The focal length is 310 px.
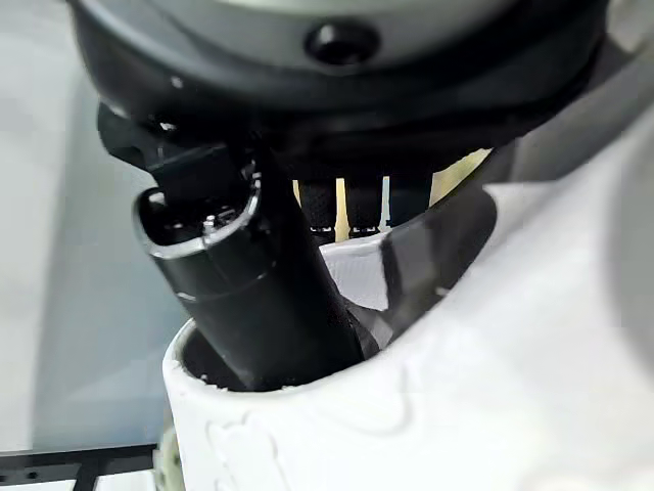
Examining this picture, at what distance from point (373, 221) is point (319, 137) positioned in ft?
0.271

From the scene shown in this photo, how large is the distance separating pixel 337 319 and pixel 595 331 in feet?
0.159

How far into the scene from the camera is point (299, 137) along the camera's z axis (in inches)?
2.15

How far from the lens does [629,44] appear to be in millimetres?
49

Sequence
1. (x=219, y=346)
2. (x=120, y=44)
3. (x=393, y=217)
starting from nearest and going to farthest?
(x=120, y=44) → (x=219, y=346) → (x=393, y=217)

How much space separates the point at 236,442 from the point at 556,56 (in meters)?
0.091

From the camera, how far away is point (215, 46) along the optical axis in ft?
0.136

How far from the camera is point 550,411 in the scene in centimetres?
4.4

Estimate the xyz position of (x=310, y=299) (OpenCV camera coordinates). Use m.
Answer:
(-0.003, 0.009, 0.067)

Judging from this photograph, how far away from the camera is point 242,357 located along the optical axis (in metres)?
0.069

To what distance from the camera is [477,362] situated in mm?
47

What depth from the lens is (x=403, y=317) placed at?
9.7cm

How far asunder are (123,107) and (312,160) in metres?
0.034

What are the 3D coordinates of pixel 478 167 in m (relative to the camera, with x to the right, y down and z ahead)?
(0.041, -0.024, 0.083)

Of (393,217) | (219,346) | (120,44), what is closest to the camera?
(120,44)

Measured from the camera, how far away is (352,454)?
0.183 ft

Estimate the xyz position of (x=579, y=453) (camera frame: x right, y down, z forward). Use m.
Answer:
(0.035, 0.027, 0.042)

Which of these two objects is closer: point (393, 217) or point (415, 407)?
point (415, 407)

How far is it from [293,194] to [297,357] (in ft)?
0.121

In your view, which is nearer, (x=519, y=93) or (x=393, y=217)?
(x=519, y=93)

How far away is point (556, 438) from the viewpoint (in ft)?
0.143

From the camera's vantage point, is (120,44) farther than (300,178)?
No

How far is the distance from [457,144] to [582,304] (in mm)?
35
